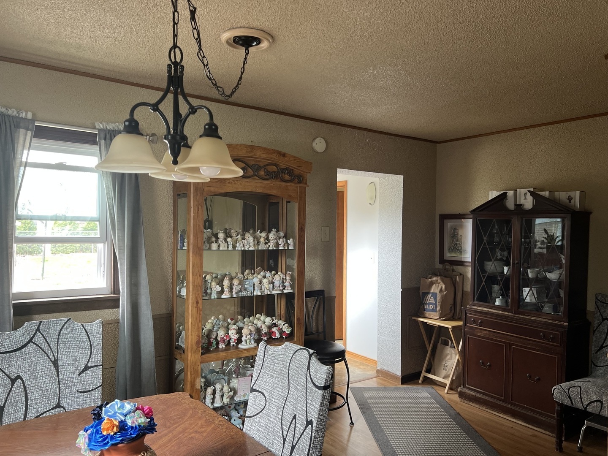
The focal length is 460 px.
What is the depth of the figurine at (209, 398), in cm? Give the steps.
Edge pixels: (211, 386), (210, 407)
True size ≈ 14.4 cm
Apparent size = √((211 - 210)² + (407 - 386)²) = 21 px
Distance = focal length × true size / apparent size = 460 × 14.4 / 21 = 315.4 cm
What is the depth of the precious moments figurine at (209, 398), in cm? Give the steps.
Edge pixels: (211, 386), (210, 407)
True size ≈ 14.3 cm
Apparent size = √((211 - 210)² + (407 - 386)²) = 21 px
Distance = focal length × true size / apparent size = 460 × 14.3 / 21 = 313.2 cm
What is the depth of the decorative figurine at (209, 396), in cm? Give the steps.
Edge pixels: (211, 386), (210, 407)
True size ≈ 14.3 cm
Apparent size = √((211 - 210)² + (407 - 386)²) = 21 px
Distance = focal length × true size / apparent size = 460 × 14.3 / 21 = 313.2 cm
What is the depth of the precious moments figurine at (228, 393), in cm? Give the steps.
Edge pixels: (226, 384), (226, 404)
True size ≈ 13.8 cm
Apparent size = 404 - 384 = 20 px
Distance = focal length × true size / apparent size = 460 × 13.8 / 20 = 317.4 cm
